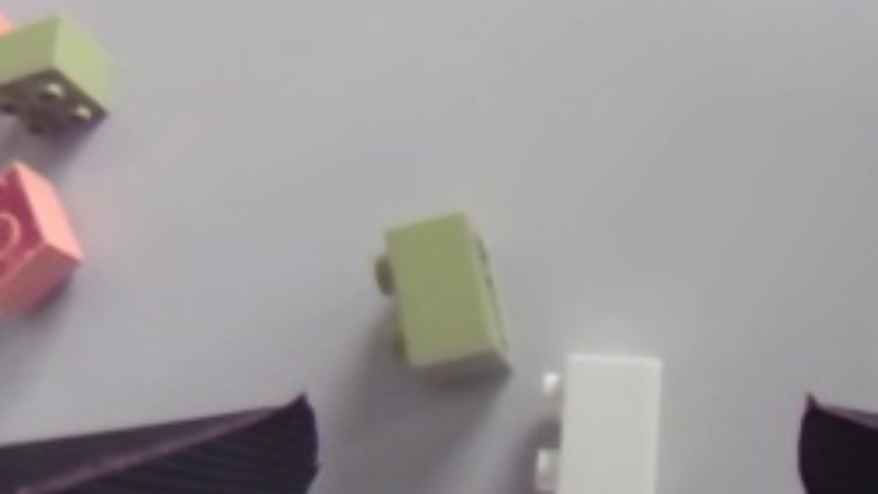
<question>how far away is the lime-green studded brick seen at [435, 275] from the camera in this shot
Use inches. Reply in plain English.</question>
<answer>7 inches.</answer>
<question>Camera distance of the pink brick seen at [15, 243] (inches)? Reply in plain English.</question>
<answer>Estimated at 7 inches.</answer>
